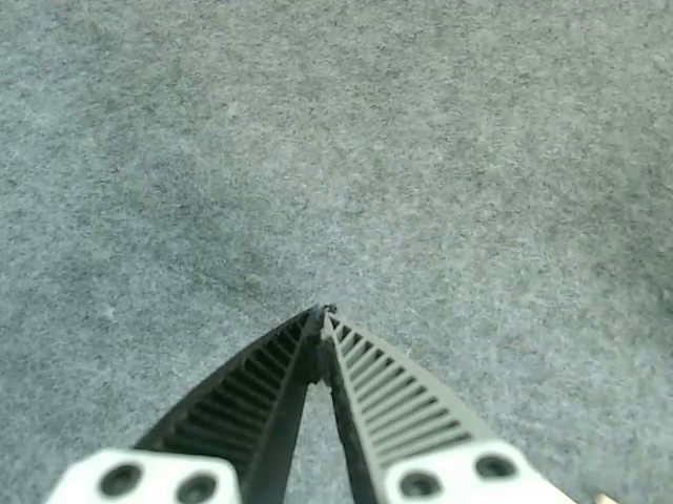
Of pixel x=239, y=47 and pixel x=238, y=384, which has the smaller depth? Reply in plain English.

Closer: pixel x=238, y=384

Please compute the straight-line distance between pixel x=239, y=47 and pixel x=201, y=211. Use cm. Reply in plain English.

approx 9.4 cm

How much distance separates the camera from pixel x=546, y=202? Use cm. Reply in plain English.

About 22.4 cm.

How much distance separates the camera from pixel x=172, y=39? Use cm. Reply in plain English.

24.3 cm or so.

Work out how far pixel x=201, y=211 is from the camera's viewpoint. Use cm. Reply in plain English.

Depth: 21.0 cm.

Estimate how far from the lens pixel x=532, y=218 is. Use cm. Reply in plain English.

Roughly 22.0 cm from the viewpoint.

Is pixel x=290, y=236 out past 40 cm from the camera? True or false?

false

